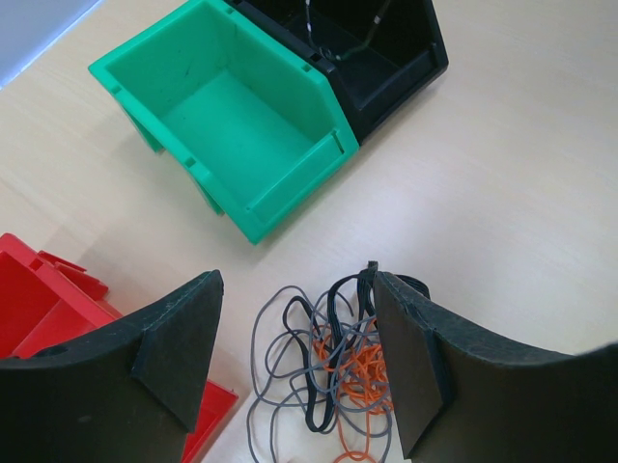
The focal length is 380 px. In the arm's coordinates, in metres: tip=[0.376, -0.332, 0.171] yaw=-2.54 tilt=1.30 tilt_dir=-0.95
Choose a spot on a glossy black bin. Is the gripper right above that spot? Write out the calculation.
Glossy black bin: at (344, 28)
Going straight down, the gripper lands at: (314, 335)
Gap right in the image ≈ 0.034 m
Gap up in the image ≈ 0.311 m
Image right, in the arm's axes = (cos(yaw), sin(yaw)) = (cos(-2.54), sin(-2.54)) = (-0.824, -0.566)
Image up, in the arm's axes = (-sin(yaw), cos(yaw)) = (0.566, -0.824)
Move = gap right * image right + gap up * image up = 0.034 * (-0.824, -0.566) + 0.311 * (0.566, -0.824) = (0.148, -0.276) m
Goal = tip + move = (0.376, -0.332) + (0.148, -0.276) = (0.524, -0.608) m
Distance to move = sqrt(0.148^2 + (-0.276)^2) = 0.313 m
Lined up (within 0.02 m)? 0.313 >= 0.02, so no
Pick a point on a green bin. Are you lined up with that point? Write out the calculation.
Green bin: at (213, 92)
Going straight down, the gripper lands at: (314, 335)
Gap right in the image ≈ -0.097 m
Gap up in the image ≈ 0.235 m
Image right, in the arm's axes = (cos(yaw), sin(yaw)) = (cos(-2.54), sin(-2.54)) = (-0.824, -0.566)
Image up, in the arm's axes = (-sin(yaw), cos(yaw)) = (0.566, -0.824)
Move = gap right * image right + gap up * image up = -0.097 * (-0.824, -0.566) + 0.235 * (0.566, -0.824) = (0.213, -0.139) m
Goal = tip + move = (0.376, -0.332) + (0.213, -0.139) = (0.589, -0.471) m
Distance to move = sqrt(0.213^2 + (-0.139)^2) = 0.254 m
Lined up (within 0.02 m)? 0.254 >= 0.02, so no
